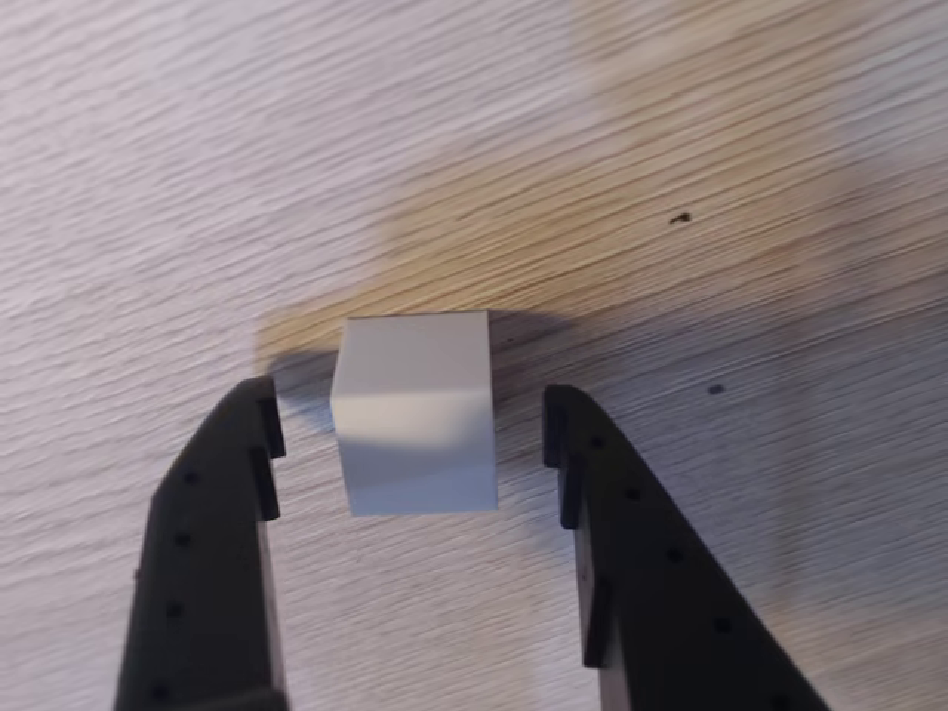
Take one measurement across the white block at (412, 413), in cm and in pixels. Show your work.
Physical size ~ 3.7 cm
Opposite edges: (407, 315), (418, 513)
Size in pixels = sqrt((418 - 407)**2 + (513 - 315)**2) = 198 px
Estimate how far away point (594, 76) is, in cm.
11.3
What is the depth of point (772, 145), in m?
0.118
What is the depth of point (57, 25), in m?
0.102
